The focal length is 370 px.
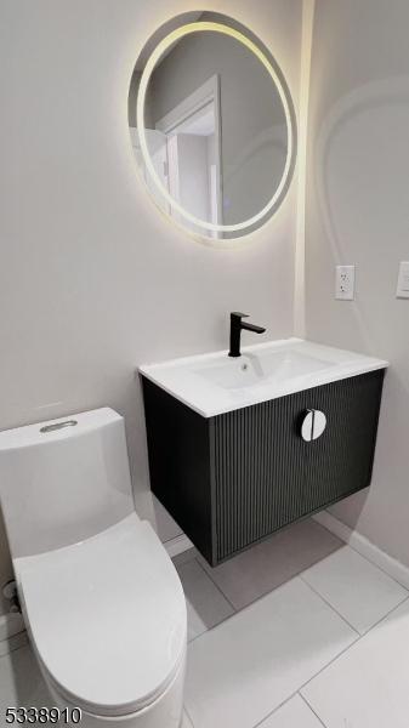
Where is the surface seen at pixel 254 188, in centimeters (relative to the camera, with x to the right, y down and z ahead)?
(18, -64, 137)

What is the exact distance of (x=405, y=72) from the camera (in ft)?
3.49

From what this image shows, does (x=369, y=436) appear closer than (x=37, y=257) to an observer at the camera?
No

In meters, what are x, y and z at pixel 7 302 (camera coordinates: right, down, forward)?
(-0.54, -0.17, 1.03)

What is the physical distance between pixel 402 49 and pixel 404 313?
75 cm

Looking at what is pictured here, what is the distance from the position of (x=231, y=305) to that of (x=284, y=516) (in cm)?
76

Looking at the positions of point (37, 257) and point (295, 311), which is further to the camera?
point (295, 311)

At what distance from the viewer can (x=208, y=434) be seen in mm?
954

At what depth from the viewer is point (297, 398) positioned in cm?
110

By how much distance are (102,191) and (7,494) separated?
0.89 meters

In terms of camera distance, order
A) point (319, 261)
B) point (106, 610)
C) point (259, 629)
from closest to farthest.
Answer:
point (106, 610)
point (259, 629)
point (319, 261)

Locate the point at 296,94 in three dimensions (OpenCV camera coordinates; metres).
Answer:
(0.34, -1.00, 1.37)

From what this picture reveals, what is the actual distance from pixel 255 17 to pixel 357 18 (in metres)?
0.32

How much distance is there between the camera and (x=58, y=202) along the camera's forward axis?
1.04 meters

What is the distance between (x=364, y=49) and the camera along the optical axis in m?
1.15

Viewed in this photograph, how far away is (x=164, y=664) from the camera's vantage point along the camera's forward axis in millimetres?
745

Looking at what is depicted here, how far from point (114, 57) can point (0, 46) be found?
29 centimetres

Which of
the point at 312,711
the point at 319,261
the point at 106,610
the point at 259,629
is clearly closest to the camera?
the point at 106,610

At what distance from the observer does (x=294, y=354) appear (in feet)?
4.78

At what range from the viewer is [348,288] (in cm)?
136

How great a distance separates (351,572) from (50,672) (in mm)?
1141

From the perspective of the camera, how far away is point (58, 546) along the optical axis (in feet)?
3.45

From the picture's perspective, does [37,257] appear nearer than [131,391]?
Yes
